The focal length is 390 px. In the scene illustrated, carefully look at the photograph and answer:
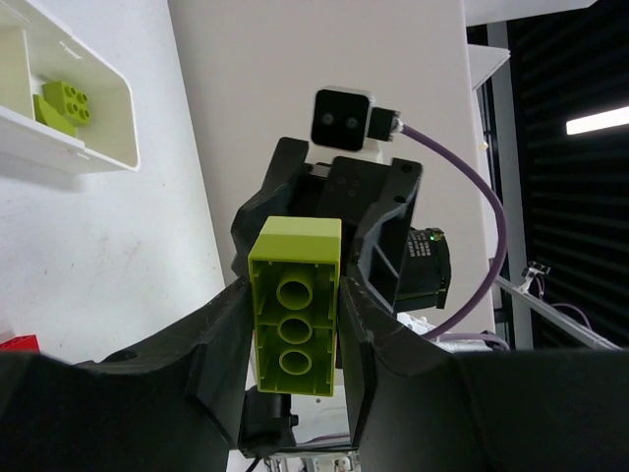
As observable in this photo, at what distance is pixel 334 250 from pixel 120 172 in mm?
405

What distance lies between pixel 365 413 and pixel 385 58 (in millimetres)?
764

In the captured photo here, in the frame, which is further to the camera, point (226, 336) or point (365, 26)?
point (365, 26)

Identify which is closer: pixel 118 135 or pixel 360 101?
pixel 360 101

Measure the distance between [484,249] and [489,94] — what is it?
3192 millimetres

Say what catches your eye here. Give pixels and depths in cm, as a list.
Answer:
- yellow-green brick (295, 305): 13.9 cm

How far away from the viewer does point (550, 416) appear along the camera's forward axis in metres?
0.030

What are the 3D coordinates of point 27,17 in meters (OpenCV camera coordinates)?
(-0.207, -0.160, 0.273)

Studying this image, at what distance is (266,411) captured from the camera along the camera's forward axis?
49.7cm

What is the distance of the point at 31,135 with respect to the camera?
0.853 ft

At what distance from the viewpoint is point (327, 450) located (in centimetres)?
77.6

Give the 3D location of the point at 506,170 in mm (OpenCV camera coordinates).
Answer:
(1755, -654, 3527)

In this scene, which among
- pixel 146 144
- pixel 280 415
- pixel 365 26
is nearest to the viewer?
pixel 280 415

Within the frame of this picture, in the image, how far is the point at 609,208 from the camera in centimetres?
267.9

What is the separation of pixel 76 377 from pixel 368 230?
153 millimetres

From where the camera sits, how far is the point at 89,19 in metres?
0.438

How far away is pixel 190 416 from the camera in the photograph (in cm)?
6.8

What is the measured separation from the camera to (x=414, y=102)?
0.741 metres
